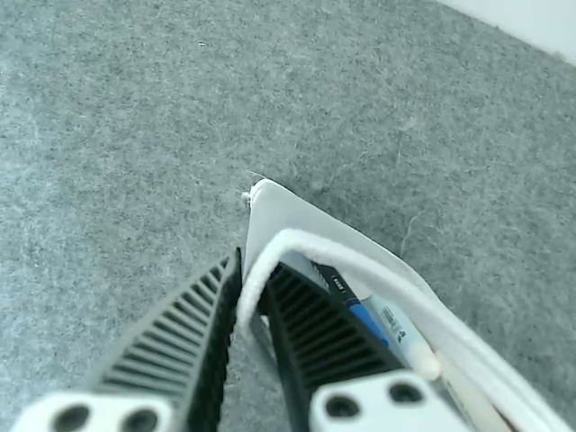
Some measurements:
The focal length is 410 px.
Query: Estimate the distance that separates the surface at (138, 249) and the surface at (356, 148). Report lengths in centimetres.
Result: Around 16.8 cm
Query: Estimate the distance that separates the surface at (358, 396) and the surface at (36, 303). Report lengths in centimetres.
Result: Around 24.0 cm
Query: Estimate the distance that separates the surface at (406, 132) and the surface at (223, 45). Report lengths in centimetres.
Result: Around 15.1 cm
